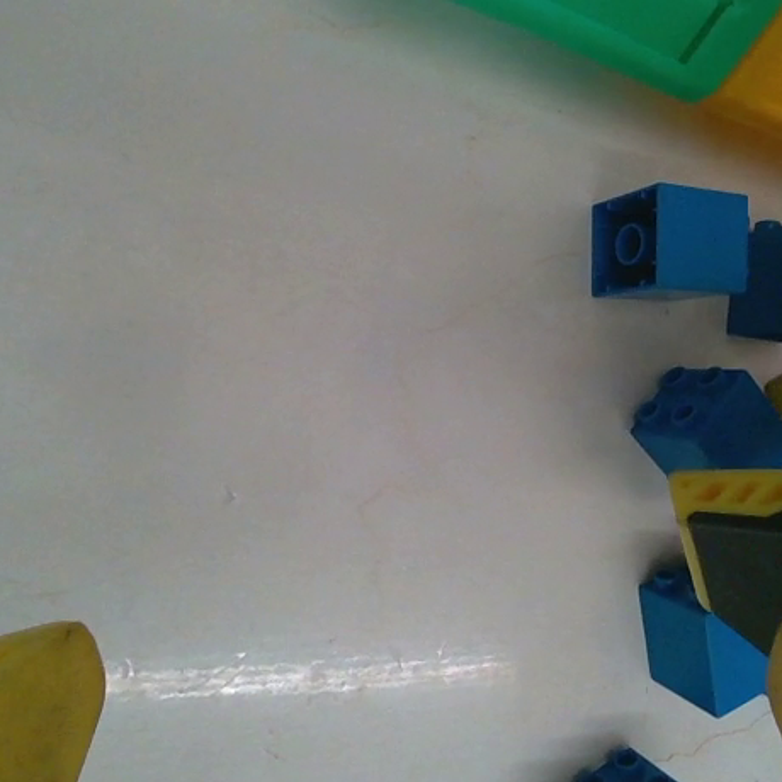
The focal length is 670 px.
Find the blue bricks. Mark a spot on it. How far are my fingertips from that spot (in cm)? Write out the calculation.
Where the fingertips would meet: at (433, 655), depth: about 9.4 cm
Blue bricks: at (709, 417), depth: about 21.5 cm
Ahead = object depth - fingertip depth = 21.5 - 9.4 = 12.1 cm
Right of the fingertips: about 9.1 cm
Down from the fingertips: about -3.2 cm
Total distance = sqrt(ahead^2 + right^2 + down^2) = sqrt(12.1^2 + 9.1^2 + (-3.2)^2) = 15.5 cm
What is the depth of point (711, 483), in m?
0.19
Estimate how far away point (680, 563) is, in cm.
25.4
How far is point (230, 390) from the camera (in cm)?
18.2
